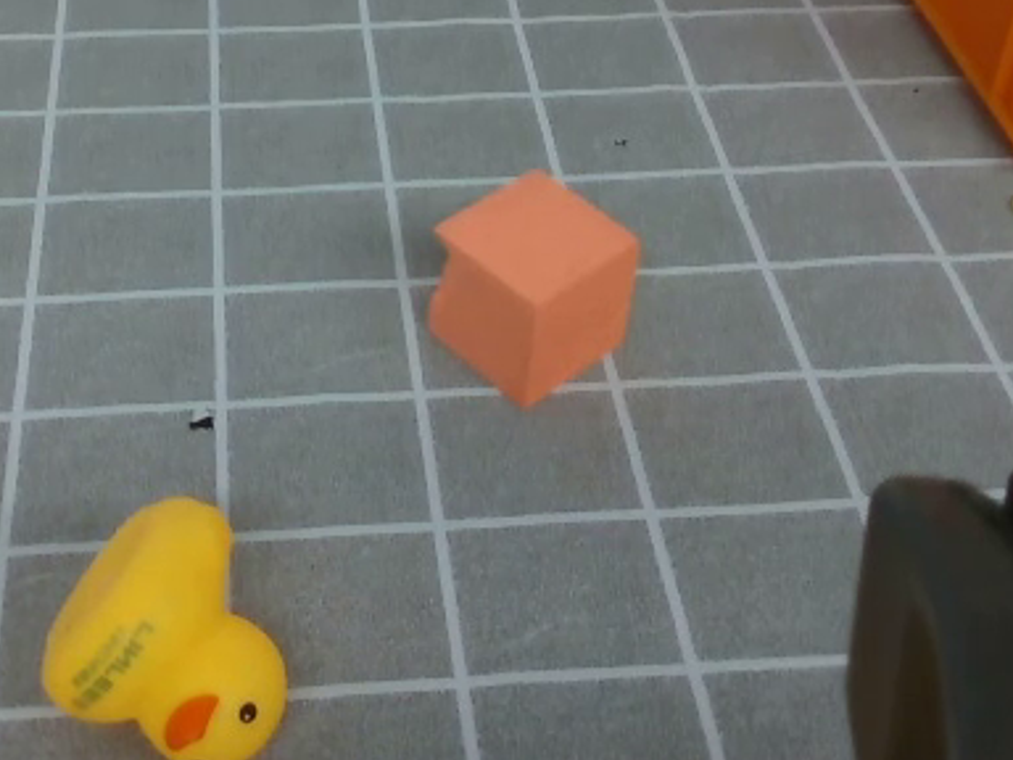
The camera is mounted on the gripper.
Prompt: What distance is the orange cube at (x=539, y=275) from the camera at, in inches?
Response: 15.1

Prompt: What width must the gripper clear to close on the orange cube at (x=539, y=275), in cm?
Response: 5.4

